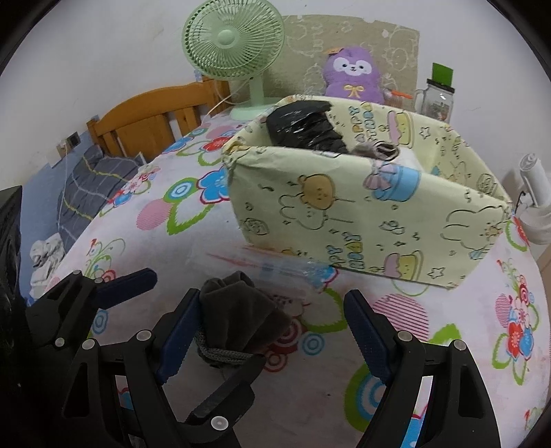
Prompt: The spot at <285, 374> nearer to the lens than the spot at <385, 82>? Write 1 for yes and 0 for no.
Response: 1

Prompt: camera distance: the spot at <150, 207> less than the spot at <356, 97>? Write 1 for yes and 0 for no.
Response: 1

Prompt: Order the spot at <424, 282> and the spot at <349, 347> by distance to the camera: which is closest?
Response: the spot at <349, 347>

